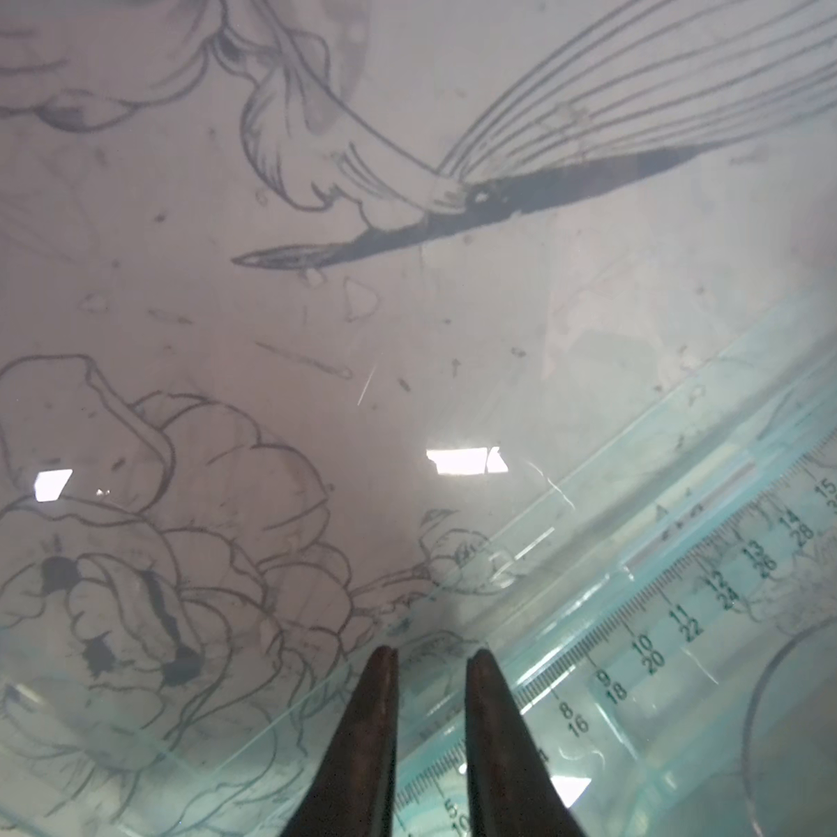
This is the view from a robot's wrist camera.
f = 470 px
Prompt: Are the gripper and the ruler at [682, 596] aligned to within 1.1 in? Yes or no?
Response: no

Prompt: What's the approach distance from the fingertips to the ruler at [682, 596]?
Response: 12 mm

